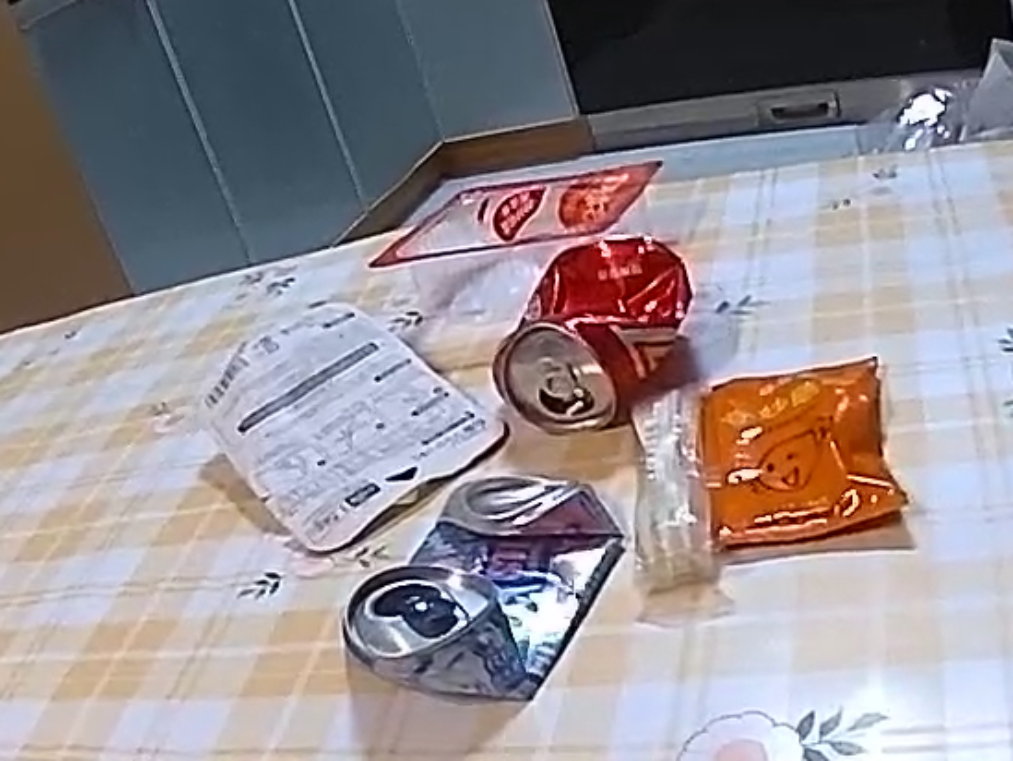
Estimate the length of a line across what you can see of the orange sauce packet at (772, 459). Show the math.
Physical span ≈ 7.2 cm
Opposite edges: (704, 473), (881, 439)
Apparent span = √((881 - 704)² + (473 - 439)²) = 180 px
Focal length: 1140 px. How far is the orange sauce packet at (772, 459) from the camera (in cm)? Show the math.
Distance from the camera = focal length · physical span / apparent span = 1140 · 7.2 / 180 = 45.6 cm
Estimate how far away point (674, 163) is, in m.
2.154
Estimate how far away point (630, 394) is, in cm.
49.0
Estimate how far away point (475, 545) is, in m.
0.444
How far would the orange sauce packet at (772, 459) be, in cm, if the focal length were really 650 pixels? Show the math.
Distance from the camera = focal length · physical span / apparent span = 650 · 7.2 / 180 = 26.0 cm
